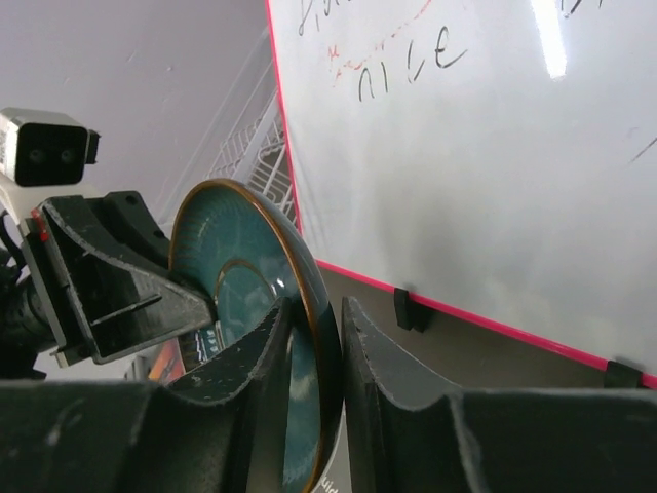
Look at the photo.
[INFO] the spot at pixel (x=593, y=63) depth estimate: 6.3 inches
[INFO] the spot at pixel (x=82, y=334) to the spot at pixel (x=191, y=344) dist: 2.7 inches
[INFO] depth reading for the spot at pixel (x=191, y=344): 8.8 inches
